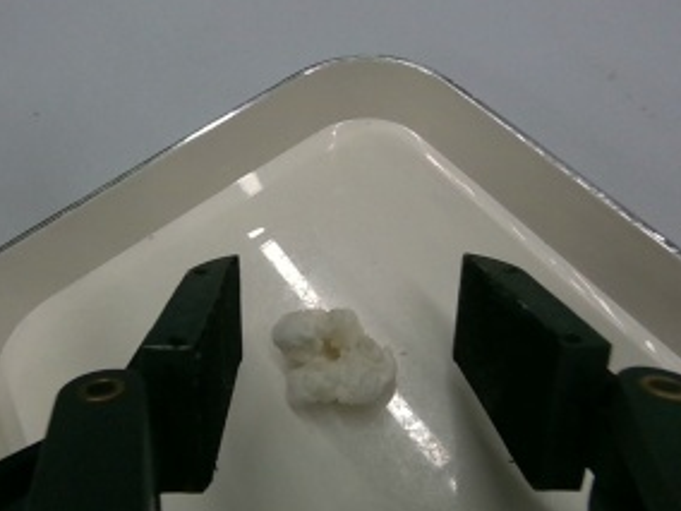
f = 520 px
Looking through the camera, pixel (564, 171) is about 0.121 metres away.
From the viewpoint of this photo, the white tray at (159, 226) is 0.145 metres away.
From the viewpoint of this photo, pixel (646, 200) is 0.139 metres away.
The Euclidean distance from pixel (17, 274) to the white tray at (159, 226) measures 0.038 metres.
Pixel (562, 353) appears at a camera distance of 0.069 metres.
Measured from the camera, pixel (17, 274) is 0.129 metres away.
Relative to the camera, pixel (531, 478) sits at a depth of 0.076 metres.
